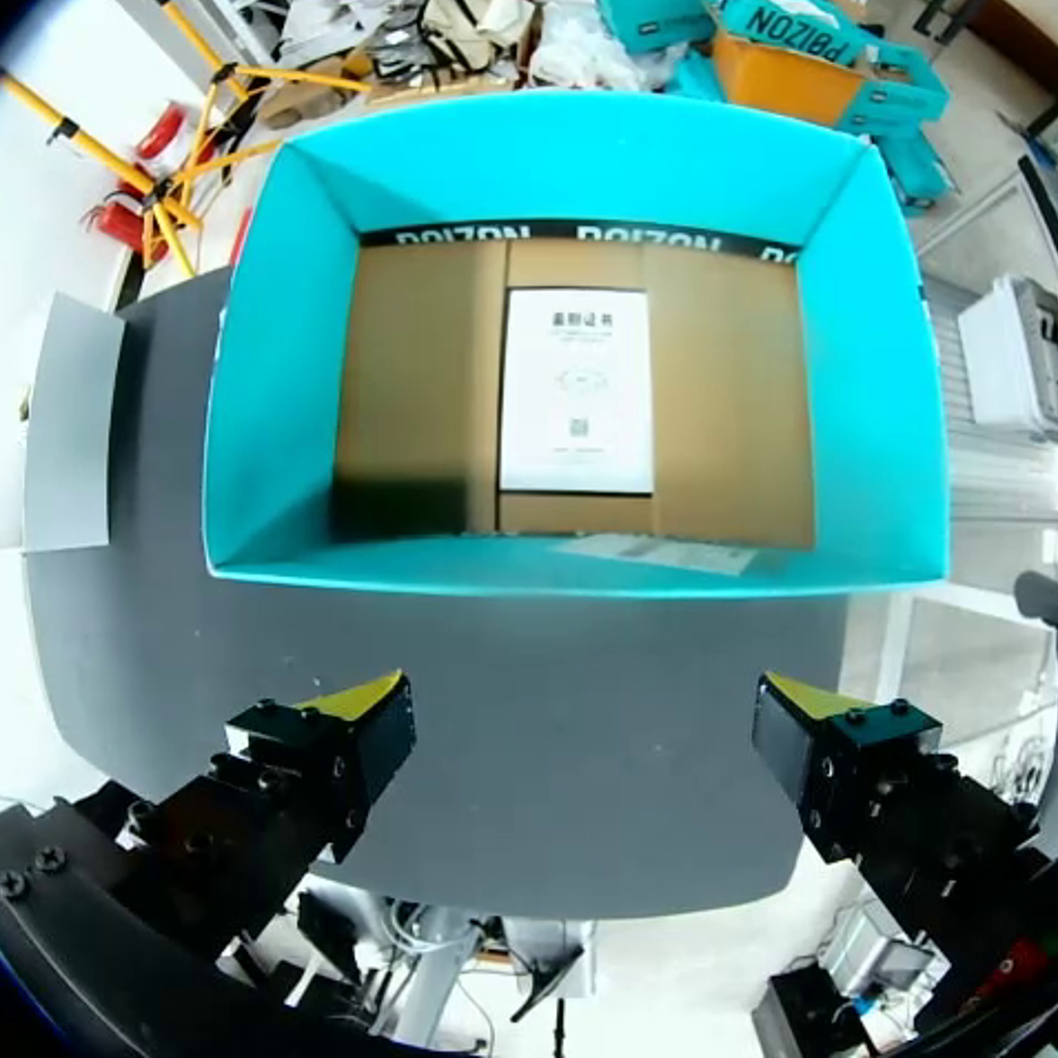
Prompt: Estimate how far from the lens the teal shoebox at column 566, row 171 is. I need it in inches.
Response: ~10.1 in

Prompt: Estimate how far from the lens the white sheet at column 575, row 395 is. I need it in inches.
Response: ~13.5 in

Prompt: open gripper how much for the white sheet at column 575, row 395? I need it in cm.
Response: ~11.3 cm

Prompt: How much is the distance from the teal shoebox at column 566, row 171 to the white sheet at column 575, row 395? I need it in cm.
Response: ~16.9 cm

